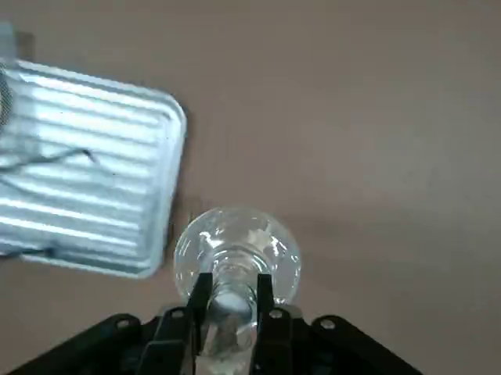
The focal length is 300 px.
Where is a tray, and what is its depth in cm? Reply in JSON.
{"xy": [98, 210], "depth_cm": 32.3}
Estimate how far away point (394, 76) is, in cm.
32.6
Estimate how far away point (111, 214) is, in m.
0.325
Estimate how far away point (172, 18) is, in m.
0.307
